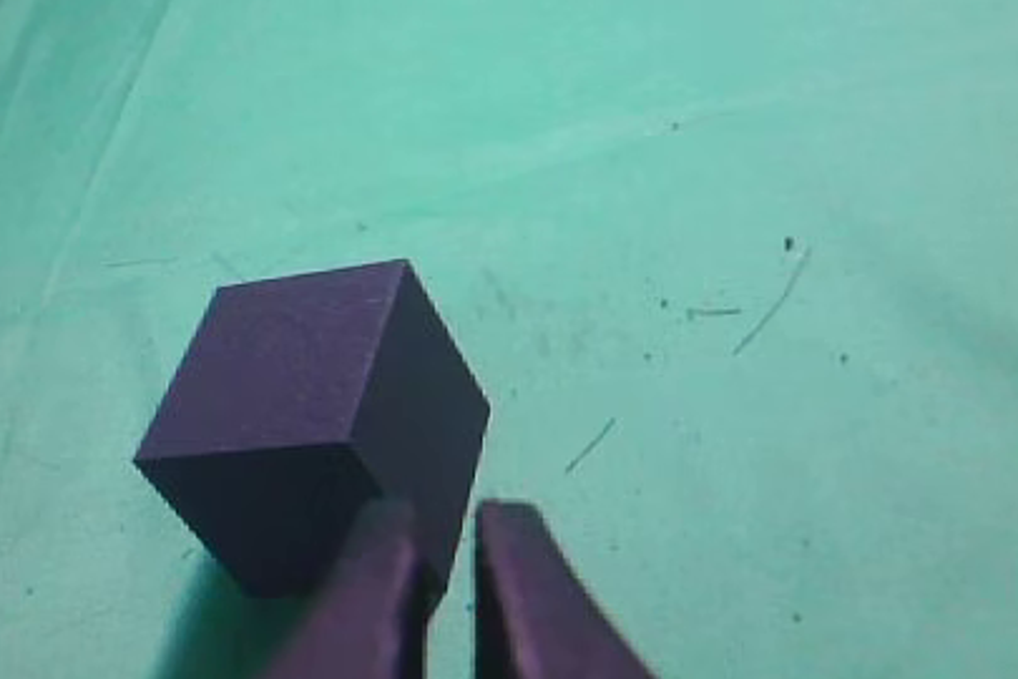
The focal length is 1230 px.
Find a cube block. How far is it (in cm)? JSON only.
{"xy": [312, 413], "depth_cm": 25.8}
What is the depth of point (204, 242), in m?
0.429
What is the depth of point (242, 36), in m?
0.541
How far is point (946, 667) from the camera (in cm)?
22.2
